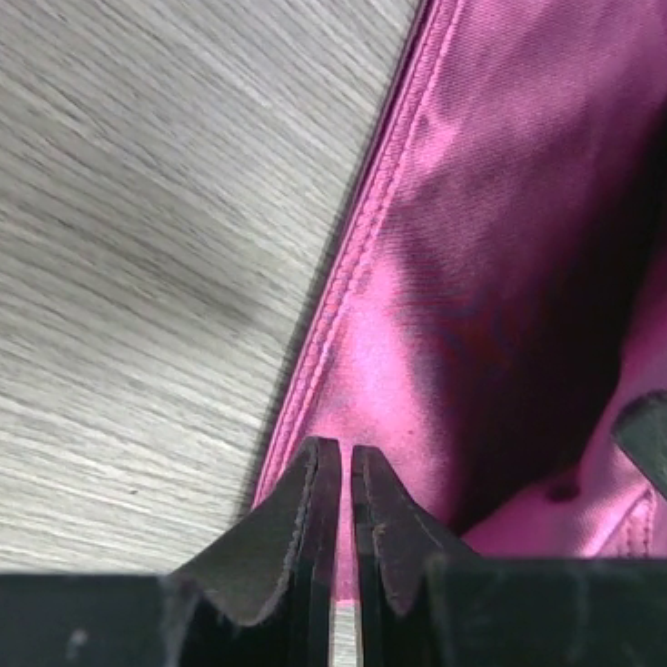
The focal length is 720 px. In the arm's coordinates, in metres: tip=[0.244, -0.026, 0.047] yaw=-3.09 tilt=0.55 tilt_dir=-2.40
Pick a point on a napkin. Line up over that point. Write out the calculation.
Napkin: at (540, 199)
Where the gripper would land: (278, 370)
Gap right in the picture ≈ 0.073 m
Gap up in the picture ≈ 0.035 m
Picture right, in the arm's axes = (cos(yaw), sin(yaw)) = (cos(-3.09), sin(-3.09)) = (-0.999, -0.052)
Picture up, in the arm's axes = (-sin(yaw), cos(yaw)) = (0.052, -0.999)
Move = gap right · picture right + gap up · picture up = 0.073 · (-0.999, -0.052) + 0.035 · (0.052, -0.999) = (-0.071, -0.039) m
Goal = tip + move = (0.244, -0.026) + (-0.071, -0.039) = (0.173, -0.065) m
Distance to move = √((-0.071)² + (-0.039)²) = 0.081 m
Lined up before moving (within 0.02 m)? 0.081 ≥ 0.02, so no
